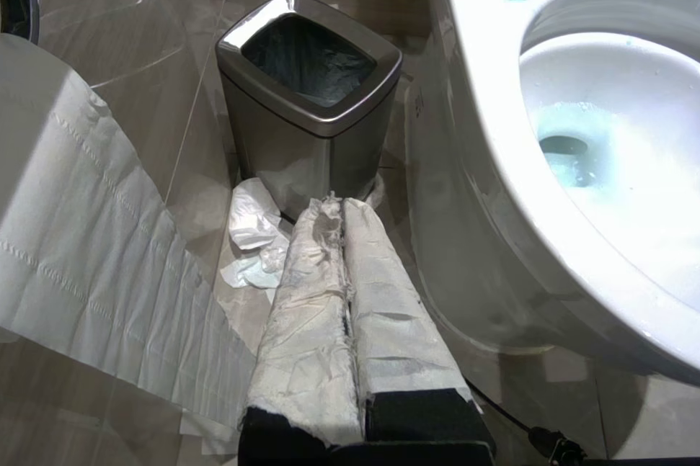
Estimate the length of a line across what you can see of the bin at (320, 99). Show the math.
True span ~ 25.2 cm
Opposite edges: (230, 119), (397, 82)
Apparent span = sqrt((397 - 230)**2 + (119 - 82)**2) = 171 px
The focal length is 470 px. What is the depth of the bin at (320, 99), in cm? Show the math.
Distance from the camera = focal length * true span / apparent span = 470 * 25.2 / 171 = 69.3 cm
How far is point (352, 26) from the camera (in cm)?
65.2
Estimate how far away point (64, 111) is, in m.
0.181
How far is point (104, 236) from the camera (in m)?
0.214
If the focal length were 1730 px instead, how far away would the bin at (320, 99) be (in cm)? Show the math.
Distance from the camera = focal length * true span / apparent span = 1730 * 25.2 / 171 = 254.9 cm
